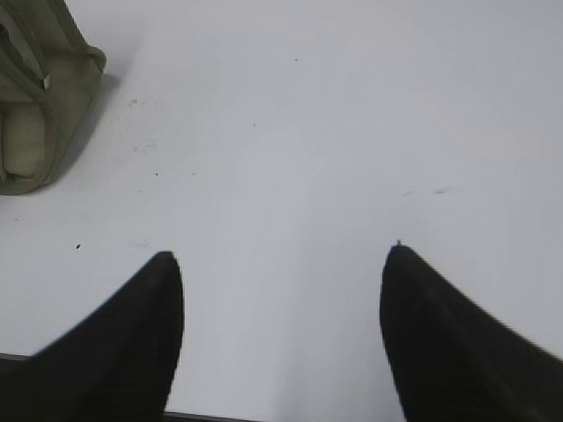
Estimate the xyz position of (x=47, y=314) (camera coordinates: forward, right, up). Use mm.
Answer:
(330, -153, -68)

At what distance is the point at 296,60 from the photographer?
44.8 cm

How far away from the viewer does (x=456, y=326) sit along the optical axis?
84mm

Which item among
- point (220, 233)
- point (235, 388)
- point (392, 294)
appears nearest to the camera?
point (392, 294)

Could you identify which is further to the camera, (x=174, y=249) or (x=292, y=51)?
(x=292, y=51)

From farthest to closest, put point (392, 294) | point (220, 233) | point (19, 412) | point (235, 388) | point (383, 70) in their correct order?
point (383, 70) > point (220, 233) > point (235, 388) > point (392, 294) > point (19, 412)

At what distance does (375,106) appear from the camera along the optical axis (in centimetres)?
41.7

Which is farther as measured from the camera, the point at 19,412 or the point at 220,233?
the point at 220,233

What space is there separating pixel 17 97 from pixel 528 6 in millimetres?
467

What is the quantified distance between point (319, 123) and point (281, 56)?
0.291 feet

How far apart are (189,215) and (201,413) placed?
136 millimetres

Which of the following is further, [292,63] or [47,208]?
[292,63]

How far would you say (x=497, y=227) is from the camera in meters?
0.353

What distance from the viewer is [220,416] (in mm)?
295

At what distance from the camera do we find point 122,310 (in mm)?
91

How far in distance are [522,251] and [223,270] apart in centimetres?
20.8

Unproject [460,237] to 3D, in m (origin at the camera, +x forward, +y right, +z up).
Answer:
(0.350, 0.128, -0.019)

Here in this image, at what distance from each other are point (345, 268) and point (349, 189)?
6.7 centimetres

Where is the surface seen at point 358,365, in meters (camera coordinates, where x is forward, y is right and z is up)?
(0.306, 0.048, -0.095)

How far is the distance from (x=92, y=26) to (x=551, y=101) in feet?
1.407

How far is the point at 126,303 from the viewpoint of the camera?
0.093 meters

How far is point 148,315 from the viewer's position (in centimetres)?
9.5

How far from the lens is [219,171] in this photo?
0.386 metres
